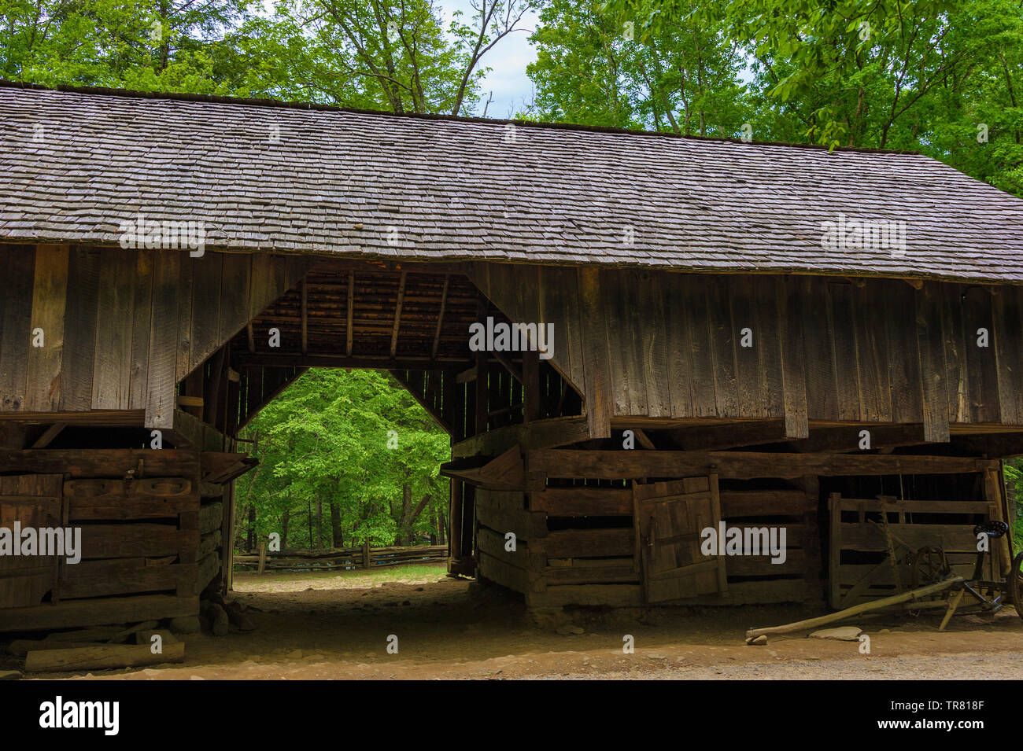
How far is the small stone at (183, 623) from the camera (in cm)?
918.0
